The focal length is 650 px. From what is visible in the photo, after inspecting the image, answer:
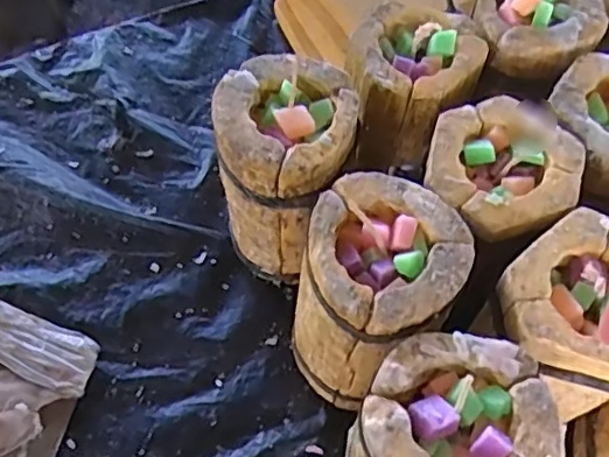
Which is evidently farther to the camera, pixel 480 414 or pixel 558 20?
pixel 558 20

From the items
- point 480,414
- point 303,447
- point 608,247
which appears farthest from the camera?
point 303,447

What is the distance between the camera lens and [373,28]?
437 mm

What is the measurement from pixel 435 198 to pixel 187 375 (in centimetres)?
22.5

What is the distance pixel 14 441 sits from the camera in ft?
1.412

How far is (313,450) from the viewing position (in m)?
0.443

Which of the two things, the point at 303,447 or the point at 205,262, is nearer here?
the point at 303,447

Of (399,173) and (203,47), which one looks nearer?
(399,173)

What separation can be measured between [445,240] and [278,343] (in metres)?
0.181

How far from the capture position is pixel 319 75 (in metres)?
0.410

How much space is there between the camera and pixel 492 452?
1.002ft

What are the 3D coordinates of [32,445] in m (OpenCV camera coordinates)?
(-0.182, 0.146, 0.433)

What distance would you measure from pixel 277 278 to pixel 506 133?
0.202 metres

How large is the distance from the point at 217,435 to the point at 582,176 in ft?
0.955

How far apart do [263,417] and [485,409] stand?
18.7cm

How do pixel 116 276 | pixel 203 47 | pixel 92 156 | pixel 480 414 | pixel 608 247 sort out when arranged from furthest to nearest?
1. pixel 203 47
2. pixel 92 156
3. pixel 116 276
4. pixel 608 247
5. pixel 480 414

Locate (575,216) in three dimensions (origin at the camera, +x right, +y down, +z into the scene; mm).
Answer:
(153, -7, 366)

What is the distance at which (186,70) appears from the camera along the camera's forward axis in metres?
0.608

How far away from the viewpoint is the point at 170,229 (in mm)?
516

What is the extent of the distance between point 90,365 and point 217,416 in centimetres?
9.7

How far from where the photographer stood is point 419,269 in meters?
0.347

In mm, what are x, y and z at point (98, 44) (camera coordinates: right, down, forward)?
(-194, -173, 611)

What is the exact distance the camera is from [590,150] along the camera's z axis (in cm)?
39.2
